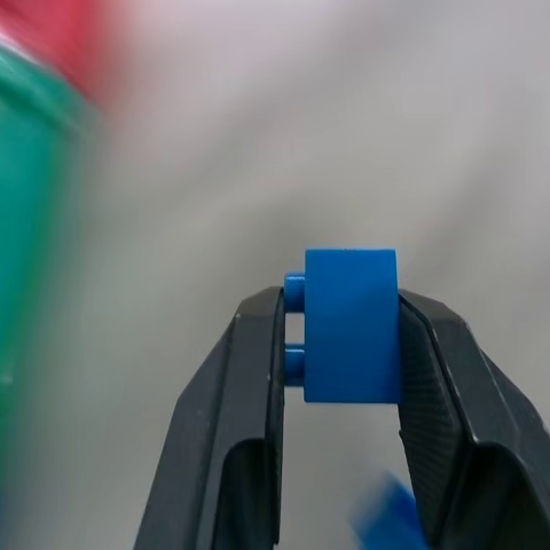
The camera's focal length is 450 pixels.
Question: Is the small blue two-stud block small enough across to fit a 4 centimetres opening? Answer yes or no.
Answer: yes

Question: how far away is the small blue two-stud block from the camera in this shot
Report lengths in cm.
Answer: Its depth is about 8.6 centimetres.

Question: How long is the small blue two-stud block, measured along its longest visible side (cm)?
Answer: Somewhere around 3.0 centimetres.

